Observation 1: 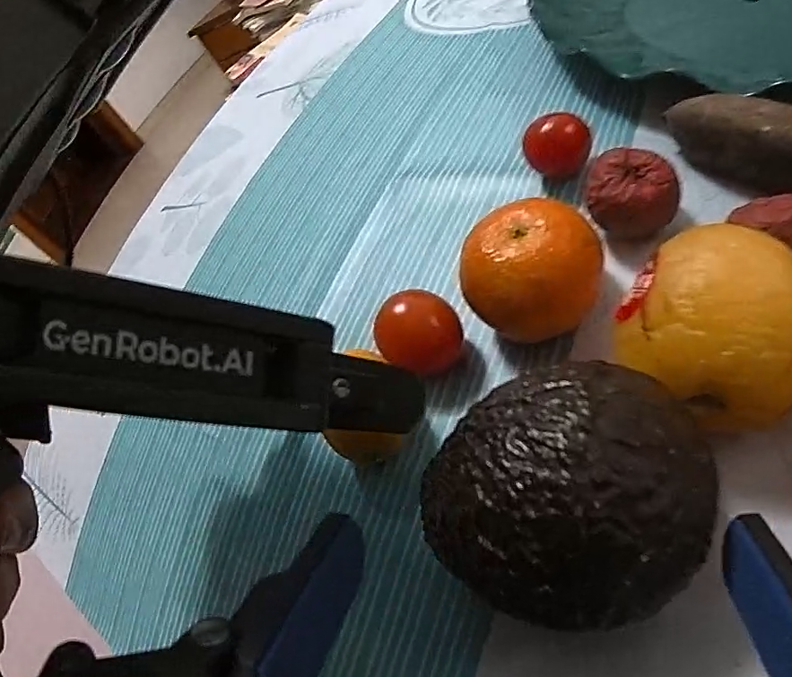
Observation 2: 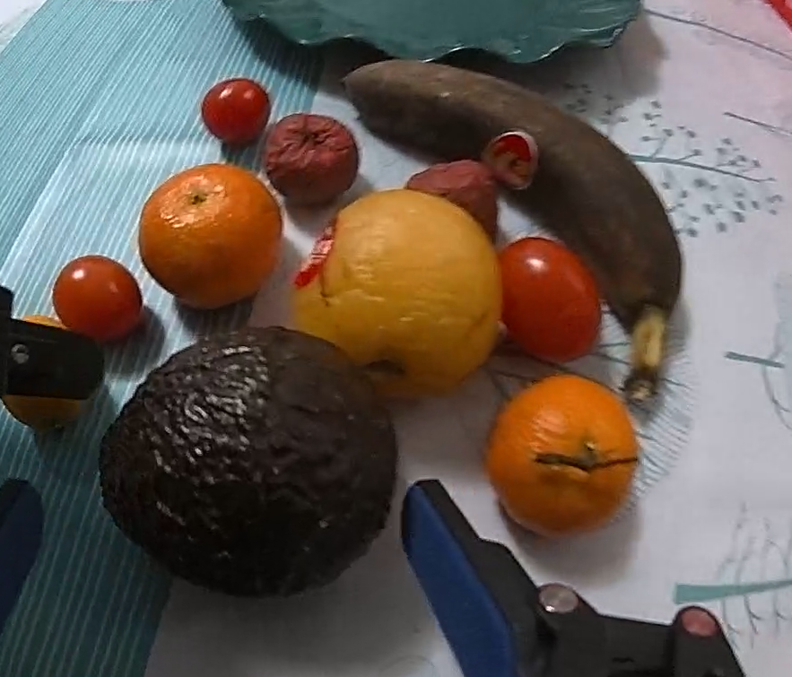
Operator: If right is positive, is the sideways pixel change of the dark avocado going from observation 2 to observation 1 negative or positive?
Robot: Positive.
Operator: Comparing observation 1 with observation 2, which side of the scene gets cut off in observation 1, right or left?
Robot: Right.
